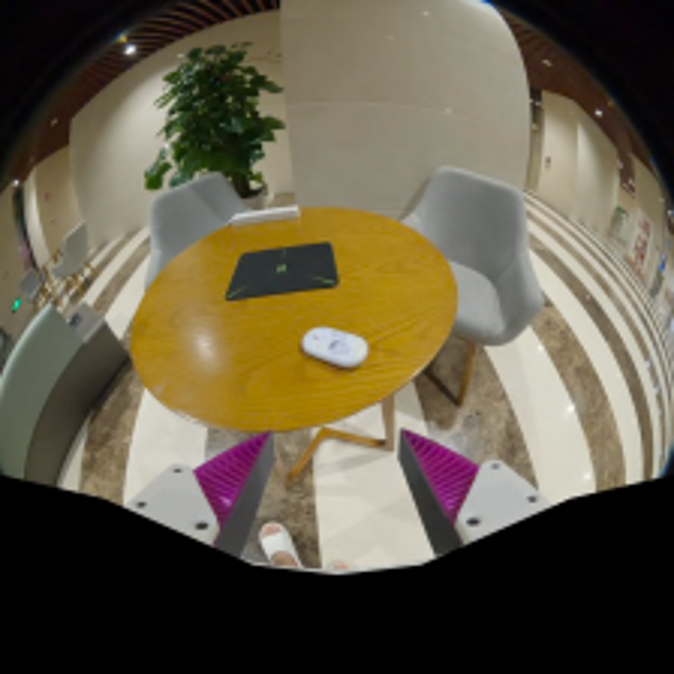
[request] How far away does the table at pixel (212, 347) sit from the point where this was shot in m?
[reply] 0.453
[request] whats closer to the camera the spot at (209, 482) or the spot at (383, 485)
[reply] spot at (209, 482)
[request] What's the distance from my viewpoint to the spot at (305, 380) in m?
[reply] 0.400
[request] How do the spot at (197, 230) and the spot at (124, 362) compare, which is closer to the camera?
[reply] spot at (197, 230)
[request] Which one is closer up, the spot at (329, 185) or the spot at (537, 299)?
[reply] spot at (537, 299)
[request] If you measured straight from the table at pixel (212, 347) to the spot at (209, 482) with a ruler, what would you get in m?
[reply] 0.405
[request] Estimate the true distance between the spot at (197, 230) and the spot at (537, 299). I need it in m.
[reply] 1.622
